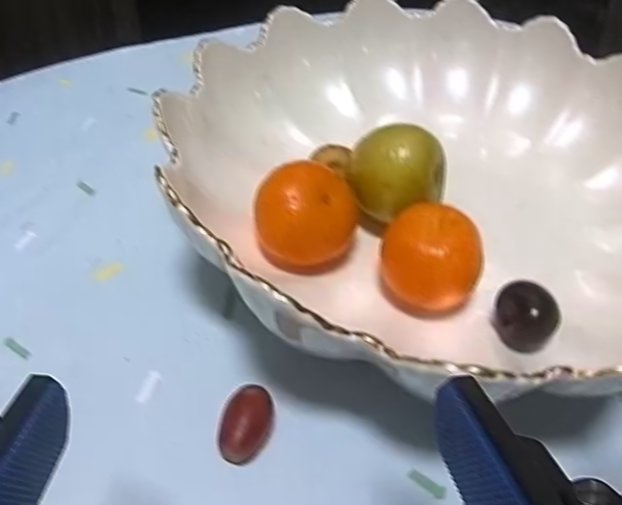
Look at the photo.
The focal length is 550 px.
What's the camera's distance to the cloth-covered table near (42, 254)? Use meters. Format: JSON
{"result_m": 0.252}

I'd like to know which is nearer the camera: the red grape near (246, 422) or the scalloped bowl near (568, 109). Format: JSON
{"result": "red grape"}

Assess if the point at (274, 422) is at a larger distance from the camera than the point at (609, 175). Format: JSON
{"result": false}

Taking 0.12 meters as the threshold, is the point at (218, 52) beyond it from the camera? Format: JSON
{"result": true}

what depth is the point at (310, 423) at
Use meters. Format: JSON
{"result_m": 0.199}

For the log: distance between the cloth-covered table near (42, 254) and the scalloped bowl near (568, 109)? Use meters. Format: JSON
{"result_m": 0.314}

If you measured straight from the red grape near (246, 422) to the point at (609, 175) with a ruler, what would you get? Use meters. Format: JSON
{"result_m": 0.240}

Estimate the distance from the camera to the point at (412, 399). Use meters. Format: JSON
{"result_m": 0.206}

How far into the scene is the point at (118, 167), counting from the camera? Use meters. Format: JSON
{"result_m": 0.304}

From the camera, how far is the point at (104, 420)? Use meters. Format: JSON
{"result_m": 0.192}

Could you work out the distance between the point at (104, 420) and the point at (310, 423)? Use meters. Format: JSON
{"result_m": 0.080}

